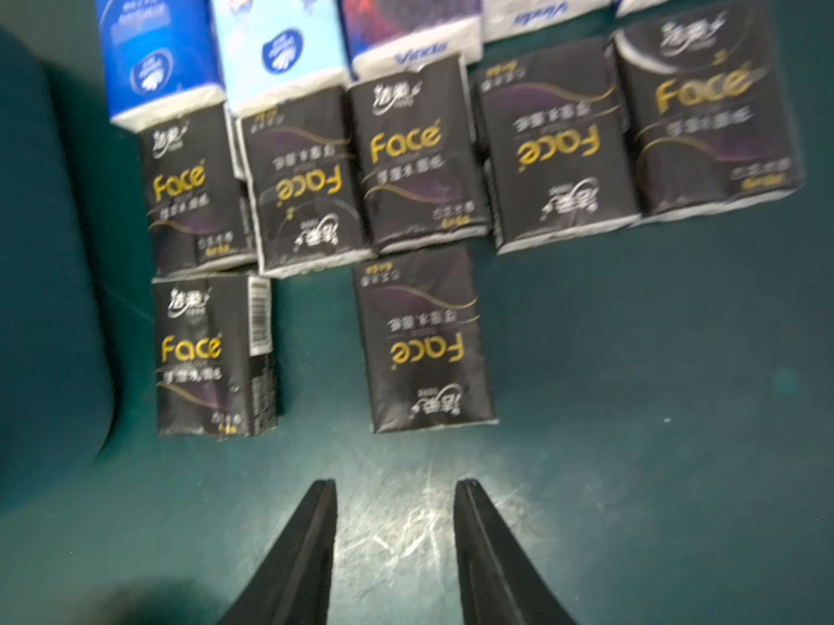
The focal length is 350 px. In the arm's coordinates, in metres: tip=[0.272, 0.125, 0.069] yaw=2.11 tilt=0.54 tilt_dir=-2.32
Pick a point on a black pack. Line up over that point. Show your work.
Black pack: at (429, 389)
Going straight down, the gripper lands at: (405, 440)
Error right in the picture ≈ 0.012 m
Error up in the picture ≈ 0.024 m
Picture right, in the arm's axes = (cos(yaw), sin(yaw)) = (cos(2.11), sin(2.11)) = (-0.513, 0.858)
Picture up, in the arm's axes = (-sin(yaw), cos(yaw)) = (-0.858, -0.513)
Move = error right × picture right + error up × picture up = 0.012 × (-0.513, 0.858) + 0.024 × (-0.858, -0.513) = (-0.027, -0.002) m
Target = tip + move = (0.272, 0.125) + (-0.027, -0.002) = (0.245, 0.123) m
Distance to move = √((-0.027)² + (-0.002)²) = 0.027 m
Lined up to begin with (within 0.02 m)? 0.027 ≥ 0.02, so no
